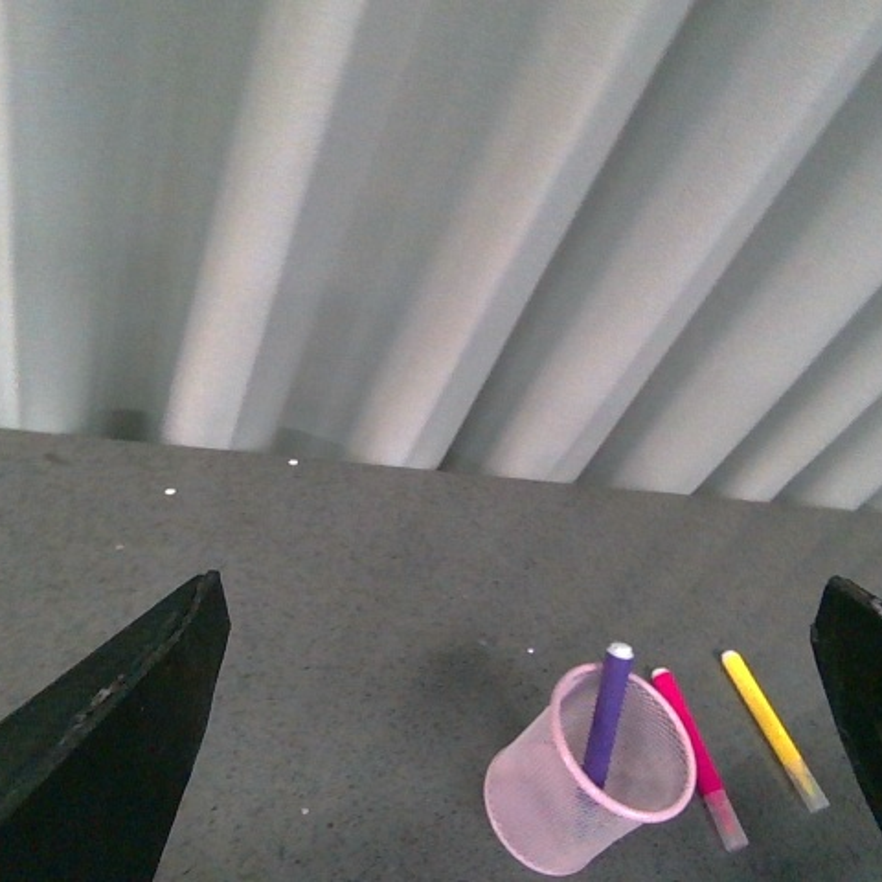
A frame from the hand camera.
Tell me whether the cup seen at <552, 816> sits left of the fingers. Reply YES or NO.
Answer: NO
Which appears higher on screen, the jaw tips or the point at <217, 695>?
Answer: the jaw tips
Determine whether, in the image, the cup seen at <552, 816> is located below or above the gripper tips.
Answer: below
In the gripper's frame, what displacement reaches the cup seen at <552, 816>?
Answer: right 0.049 meters; down 0.305 meters; forward 0.169 meters
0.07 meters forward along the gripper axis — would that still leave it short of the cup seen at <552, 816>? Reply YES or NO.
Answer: YES
